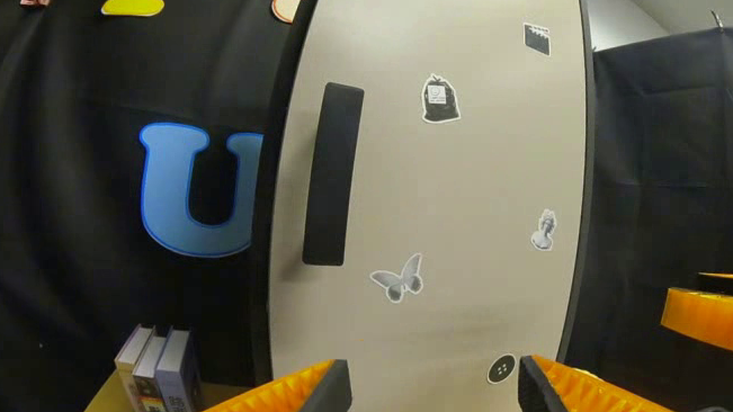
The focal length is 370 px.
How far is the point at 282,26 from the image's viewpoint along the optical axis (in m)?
0.769

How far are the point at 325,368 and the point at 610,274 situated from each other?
137.4 cm

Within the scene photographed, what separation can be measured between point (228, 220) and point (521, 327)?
61.2 centimetres

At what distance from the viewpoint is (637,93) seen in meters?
1.039

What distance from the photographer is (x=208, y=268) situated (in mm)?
723

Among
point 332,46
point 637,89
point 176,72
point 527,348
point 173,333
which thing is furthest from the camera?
point 637,89

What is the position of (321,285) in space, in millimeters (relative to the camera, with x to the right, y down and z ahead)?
(-42, 81, 316)

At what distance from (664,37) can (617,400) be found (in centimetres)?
154.1

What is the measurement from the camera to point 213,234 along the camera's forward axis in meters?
0.726

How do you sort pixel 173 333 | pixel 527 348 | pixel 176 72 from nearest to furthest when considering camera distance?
pixel 527 348 < pixel 173 333 < pixel 176 72

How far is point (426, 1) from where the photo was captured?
12.74 inches

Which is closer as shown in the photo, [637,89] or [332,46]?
[332,46]

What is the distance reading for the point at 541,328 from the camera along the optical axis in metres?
0.382

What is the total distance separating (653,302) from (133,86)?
1698 millimetres

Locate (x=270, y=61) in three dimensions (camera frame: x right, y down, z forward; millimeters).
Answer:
(-237, -376, 763)

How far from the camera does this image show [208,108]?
715 mm

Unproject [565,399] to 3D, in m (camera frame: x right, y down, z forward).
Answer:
(0.064, 0.077, 0.092)

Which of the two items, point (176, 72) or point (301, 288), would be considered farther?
point (176, 72)

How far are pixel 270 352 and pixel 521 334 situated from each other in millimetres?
282

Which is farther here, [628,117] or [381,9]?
[628,117]

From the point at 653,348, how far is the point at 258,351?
131.2cm

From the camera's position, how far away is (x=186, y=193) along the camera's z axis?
27.74 inches

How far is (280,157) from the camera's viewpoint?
304 millimetres
